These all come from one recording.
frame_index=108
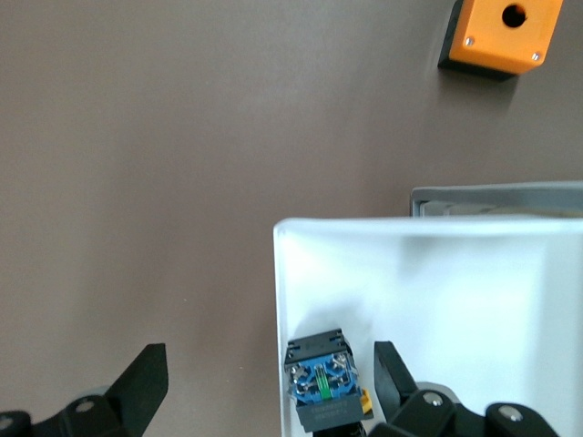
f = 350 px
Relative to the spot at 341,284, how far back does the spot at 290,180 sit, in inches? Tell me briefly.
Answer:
Something like 8.0 inches.
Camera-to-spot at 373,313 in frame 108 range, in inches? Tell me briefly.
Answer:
Estimated at 7.8 inches.
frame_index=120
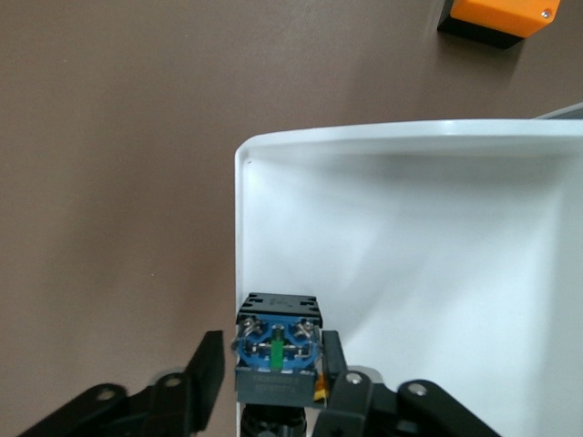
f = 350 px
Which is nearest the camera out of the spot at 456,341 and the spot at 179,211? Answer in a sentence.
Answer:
The closer one is the spot at 456,341.
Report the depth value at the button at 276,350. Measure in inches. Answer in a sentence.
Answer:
The depth is 5.4 inches.
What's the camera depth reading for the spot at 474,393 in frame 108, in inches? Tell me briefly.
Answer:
Somewhere near 8.1 inches.
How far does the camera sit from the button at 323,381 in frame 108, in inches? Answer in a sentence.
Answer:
It's about 6.8 inches away.
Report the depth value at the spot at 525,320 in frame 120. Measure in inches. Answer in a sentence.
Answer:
Its depth is about 7.0 inches.
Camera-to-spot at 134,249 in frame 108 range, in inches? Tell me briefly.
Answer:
Close to 16.3 inches.
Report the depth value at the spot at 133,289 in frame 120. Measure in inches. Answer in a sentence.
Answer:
It's roughly 15.0 inches from the lens.
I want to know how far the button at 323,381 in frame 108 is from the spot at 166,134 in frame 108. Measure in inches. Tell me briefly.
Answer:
Straight line: 12.8 inches.
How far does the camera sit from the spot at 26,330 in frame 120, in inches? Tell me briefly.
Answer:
15.2 inches or so.
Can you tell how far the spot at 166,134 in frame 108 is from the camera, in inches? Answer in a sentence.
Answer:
I'd estimate 15.6 inches.
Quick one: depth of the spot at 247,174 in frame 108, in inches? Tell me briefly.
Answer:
15.7 inches.
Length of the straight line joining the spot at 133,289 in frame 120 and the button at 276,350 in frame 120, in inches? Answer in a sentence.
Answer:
They're about 11.7 inches apart.
